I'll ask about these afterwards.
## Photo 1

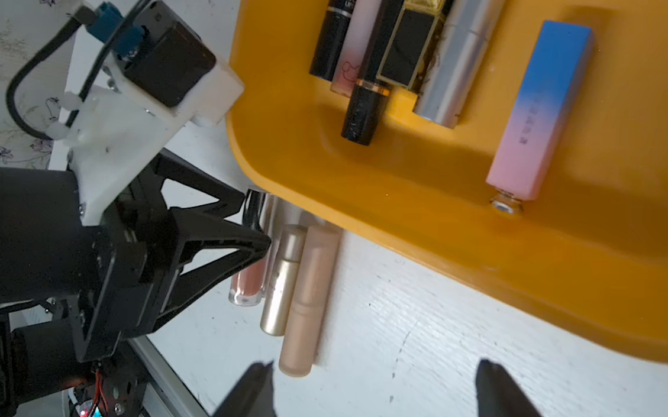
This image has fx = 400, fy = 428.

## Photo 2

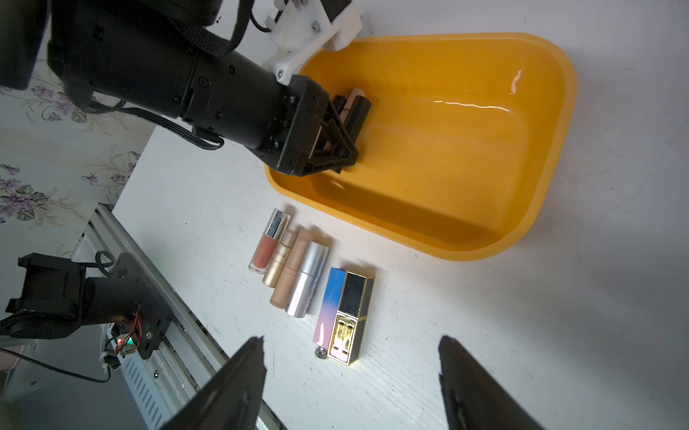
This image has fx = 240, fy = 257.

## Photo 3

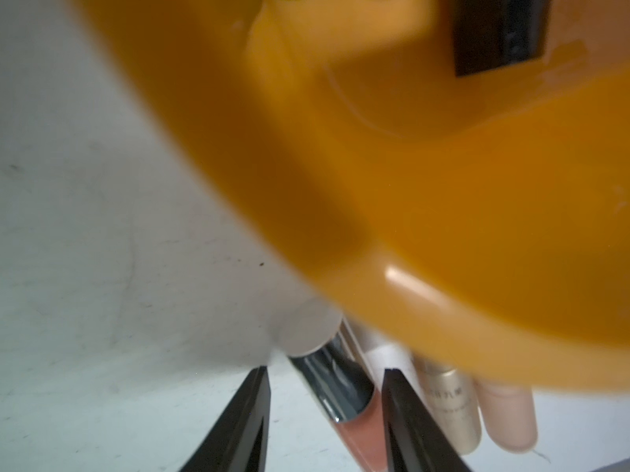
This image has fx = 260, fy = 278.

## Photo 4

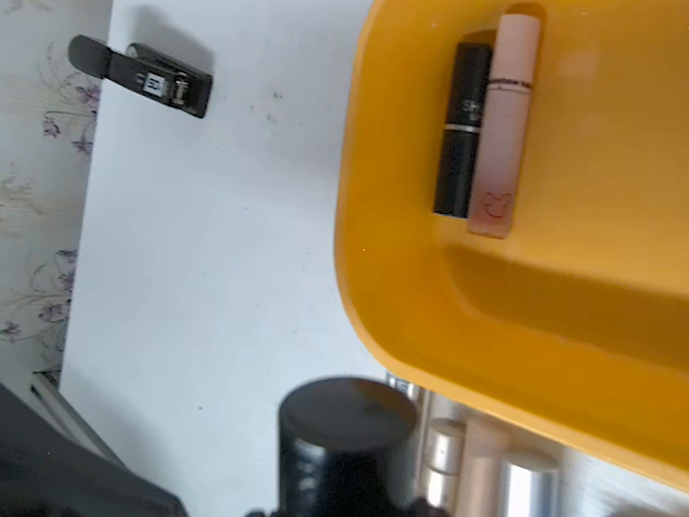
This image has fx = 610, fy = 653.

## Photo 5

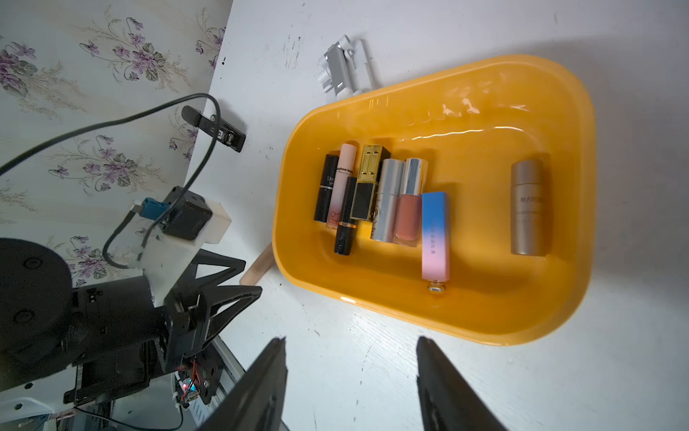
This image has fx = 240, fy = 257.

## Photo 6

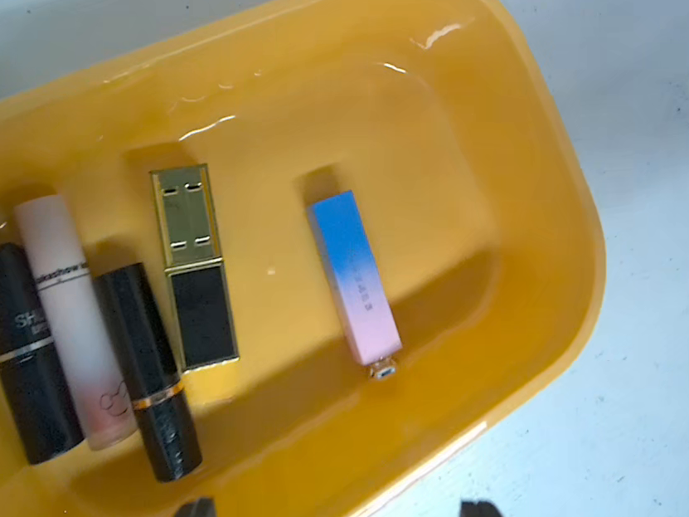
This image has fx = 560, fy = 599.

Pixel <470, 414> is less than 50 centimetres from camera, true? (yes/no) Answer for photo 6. Yes
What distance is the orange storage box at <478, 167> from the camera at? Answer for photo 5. About 20.7 centimetres
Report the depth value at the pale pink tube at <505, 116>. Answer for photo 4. About 26.2 centimetres
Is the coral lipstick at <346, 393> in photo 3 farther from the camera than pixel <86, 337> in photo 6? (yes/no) No
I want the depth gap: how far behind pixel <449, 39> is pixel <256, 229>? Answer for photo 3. About 2.5 centimetres
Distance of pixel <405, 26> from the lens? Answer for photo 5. About 27.2 centimetres
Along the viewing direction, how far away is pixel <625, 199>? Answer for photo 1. About 15.4 centimetres
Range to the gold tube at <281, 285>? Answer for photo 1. About 25.9 centimetres
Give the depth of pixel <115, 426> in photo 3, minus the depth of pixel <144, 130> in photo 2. -46.0 centimetres
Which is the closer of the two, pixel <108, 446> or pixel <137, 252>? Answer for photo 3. Pixel <137, 252>
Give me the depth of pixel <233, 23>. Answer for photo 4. About 44.1 centimetres
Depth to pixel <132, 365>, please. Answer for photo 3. About 10.4 centimetres
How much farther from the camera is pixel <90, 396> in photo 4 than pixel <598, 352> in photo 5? 43.5 centimetres
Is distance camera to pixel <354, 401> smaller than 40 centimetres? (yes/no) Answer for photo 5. Yes
